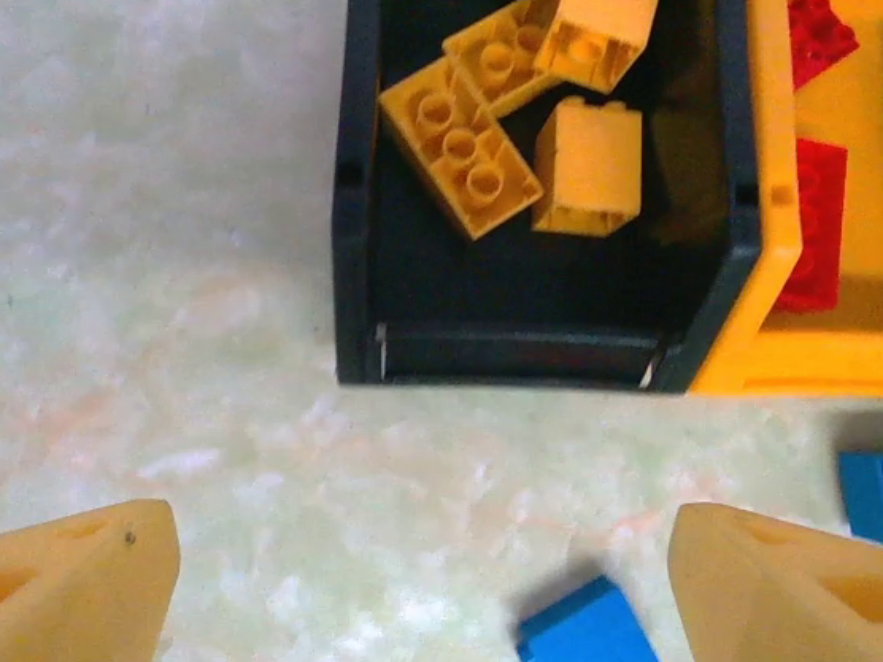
Input: Is the orange-yellow lego near [586, 145] neither right of the centre nor in the exact middle of the photo?
Output: no
Input: On which side of the orange-yellow lego near [586, 145], left or right as the camera sees it, should a brace go so it doesn't tip when the gripper pulls it sideways?
Output: left
